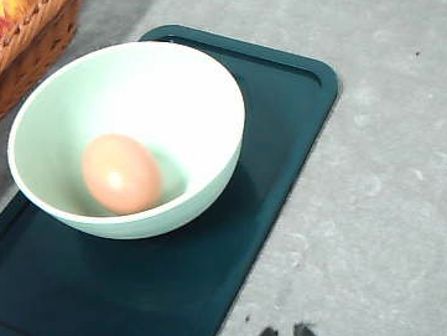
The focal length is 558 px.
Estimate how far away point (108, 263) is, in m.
0.340
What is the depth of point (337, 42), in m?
0.435
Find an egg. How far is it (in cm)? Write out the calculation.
Pixel: (122, 171)
Edge pixels: (86, 185), (158, 161)
Span in pixels = √((158 - 86)² + (185 - 161)²) = 76 px
Real span ≈ 4.3 cm
Distance = focal length × real span / span in pixels = 558 × 4.3 / 76 = 31.6 cm
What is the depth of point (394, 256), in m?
0.334
